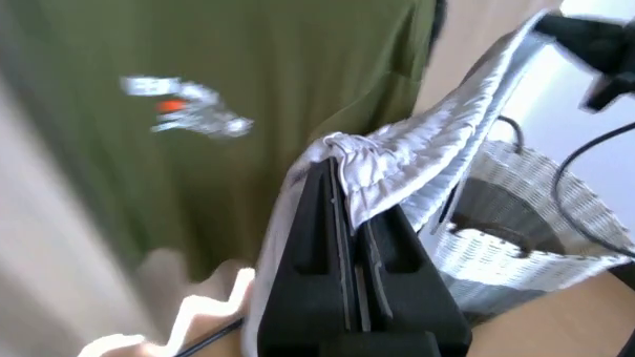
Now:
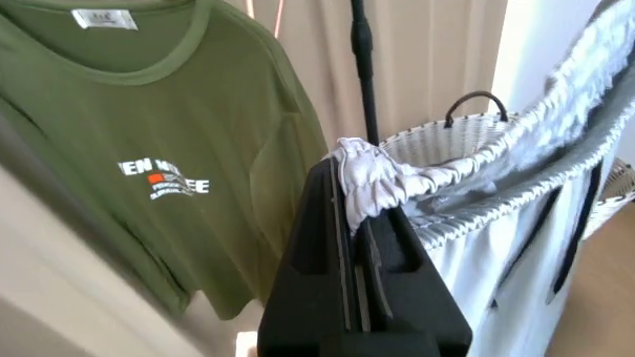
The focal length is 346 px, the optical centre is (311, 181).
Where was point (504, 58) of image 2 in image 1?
[520, 89]
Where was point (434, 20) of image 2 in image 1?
[481, 29]
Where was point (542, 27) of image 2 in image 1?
[569, 70]
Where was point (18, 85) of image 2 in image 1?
out of view
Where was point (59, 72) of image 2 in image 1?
out of view
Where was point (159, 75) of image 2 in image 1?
out of view
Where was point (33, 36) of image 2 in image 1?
out of view
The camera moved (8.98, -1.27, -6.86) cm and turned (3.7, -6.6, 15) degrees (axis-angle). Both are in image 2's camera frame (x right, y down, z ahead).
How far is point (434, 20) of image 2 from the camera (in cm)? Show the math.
Match in image 1: (481, 29)
Lens distortion: small
With the camera's turn undone = (481, 29) rotated by (-3.7, 6.6, -15) degrees = (482, 2)
Shift in x = 482 - 434 = 48 px
Pixels from centre = 482 - 311 = 171 px
Depth = (focal length * move right - pixels from centre * move ahead) / shift = (346 * 8.98 - 171 * (-6.86)) / 48 = (3107.08 - (-1173.06)) / 48 = 4280.14 / 48 = 89.2 cm
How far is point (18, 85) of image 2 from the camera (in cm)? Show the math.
Match in image 1: out of view, so can't triangulate
Depth ~ 38.9 cm
